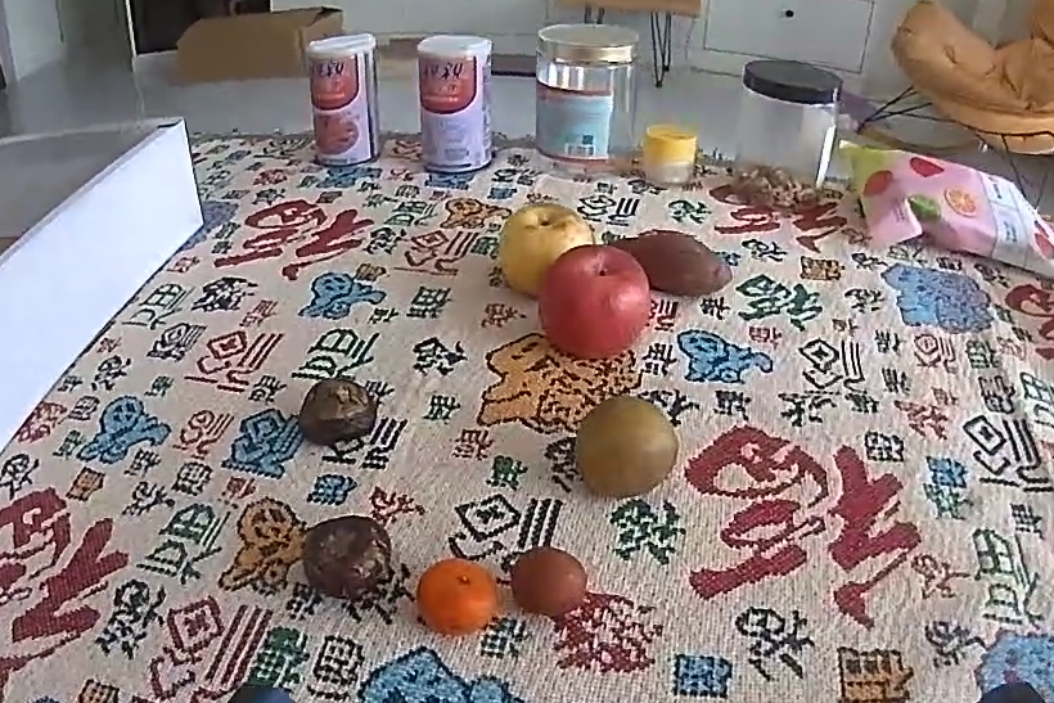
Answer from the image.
The red apple @ x=593, y=293 sits 0.439m from the camera.
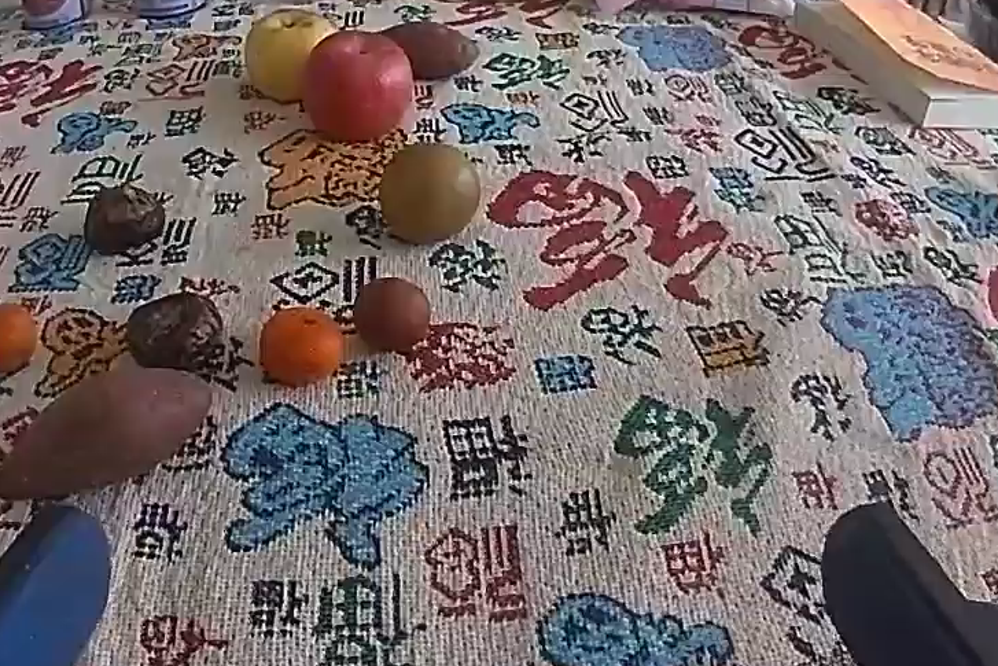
The large yellow apple @ x=283, y=37 sits 0.519m from the camera.
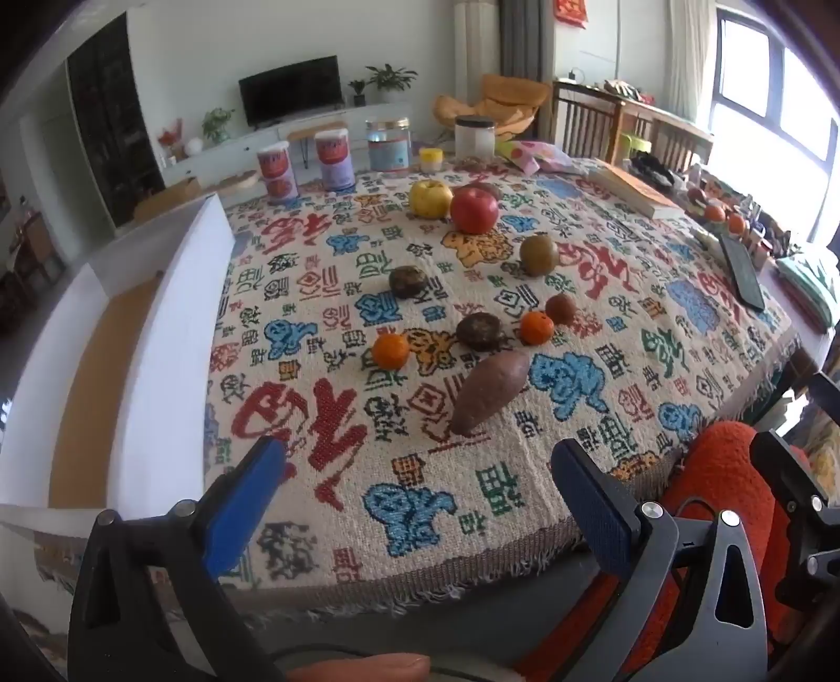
The book sits 0.514m from the camera.
